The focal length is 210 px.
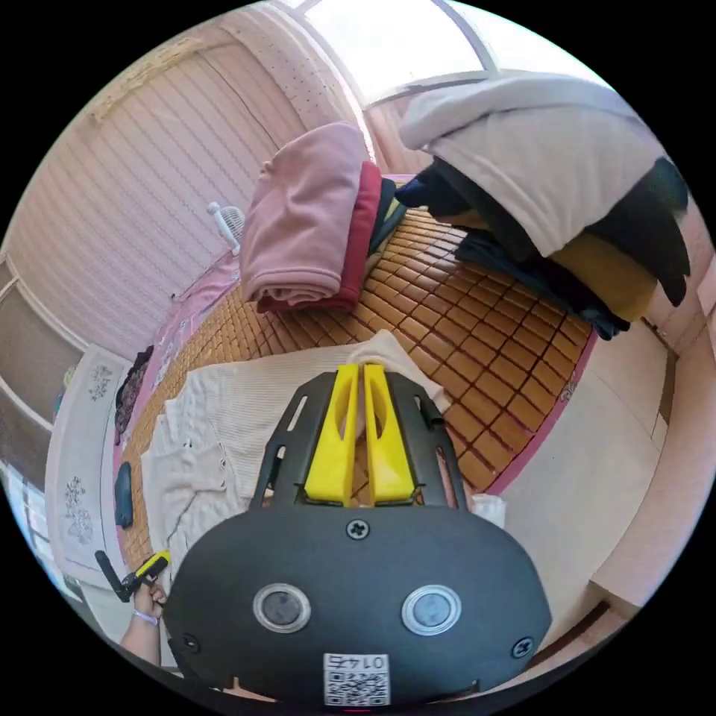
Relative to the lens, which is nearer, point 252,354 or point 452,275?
point 452,275

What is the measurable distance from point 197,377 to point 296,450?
0.515 metres

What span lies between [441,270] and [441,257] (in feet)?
0.099

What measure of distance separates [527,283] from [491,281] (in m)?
0.046

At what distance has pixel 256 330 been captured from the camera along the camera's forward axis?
399 millimetres

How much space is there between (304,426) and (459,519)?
63mm

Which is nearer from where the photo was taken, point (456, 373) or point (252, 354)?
point (456, 373)

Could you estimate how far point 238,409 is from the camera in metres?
0.303

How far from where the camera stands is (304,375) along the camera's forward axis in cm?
27.7

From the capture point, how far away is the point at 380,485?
0.060 meters

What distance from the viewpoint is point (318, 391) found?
3.73 inches

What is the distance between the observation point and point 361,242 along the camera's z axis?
25.8cm

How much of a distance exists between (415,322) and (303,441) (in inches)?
7.96

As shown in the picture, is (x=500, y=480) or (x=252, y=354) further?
(x=252, y=354)

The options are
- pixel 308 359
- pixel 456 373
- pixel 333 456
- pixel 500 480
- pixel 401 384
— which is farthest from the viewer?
pixel 308 359

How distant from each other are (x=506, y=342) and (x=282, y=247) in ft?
0.913

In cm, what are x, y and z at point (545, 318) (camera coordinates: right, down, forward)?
(20.0, -5.0, 16.8)

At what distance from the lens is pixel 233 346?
16.30 inches

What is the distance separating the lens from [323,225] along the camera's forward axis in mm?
211

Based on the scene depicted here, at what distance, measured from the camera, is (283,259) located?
0.222m

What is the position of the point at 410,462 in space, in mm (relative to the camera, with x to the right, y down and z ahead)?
(17, 33, 66)

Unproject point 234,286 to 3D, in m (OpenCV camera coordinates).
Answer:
(-0.435, -0.274, 0.623)

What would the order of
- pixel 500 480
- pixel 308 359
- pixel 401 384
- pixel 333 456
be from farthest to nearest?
pixel 308 359 → pixel 500 480 → pixel 401 384 → pixel 333 456
